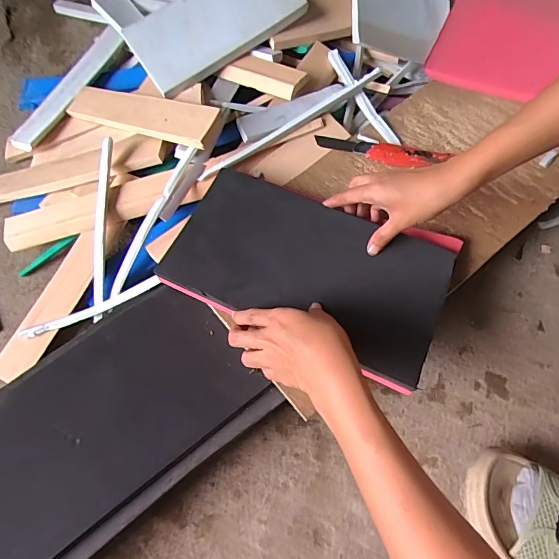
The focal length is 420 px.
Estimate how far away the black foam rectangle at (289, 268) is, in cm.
44.4
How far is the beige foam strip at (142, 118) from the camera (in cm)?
55.5
